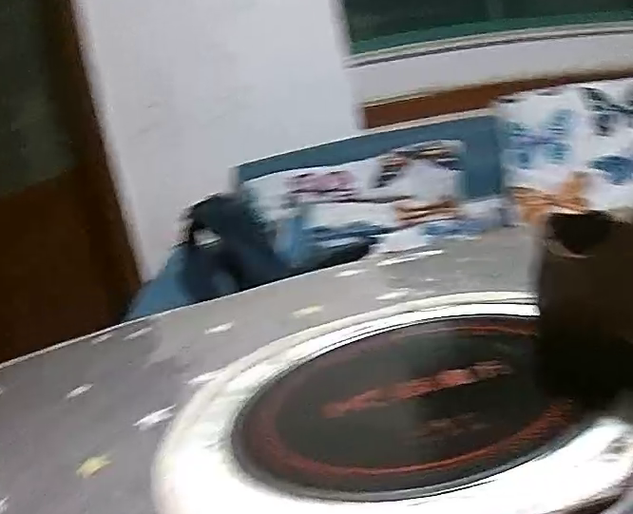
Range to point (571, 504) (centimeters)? Roughly 26.1 cm.
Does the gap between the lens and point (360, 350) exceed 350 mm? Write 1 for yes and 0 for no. 1
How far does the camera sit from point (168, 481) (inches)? Roughly 14.8 in.
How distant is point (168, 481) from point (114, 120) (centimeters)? Roughly 196.9 cm.
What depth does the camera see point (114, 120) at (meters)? Roughly 2.173 m.
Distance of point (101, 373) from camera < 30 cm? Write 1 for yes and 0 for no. 0
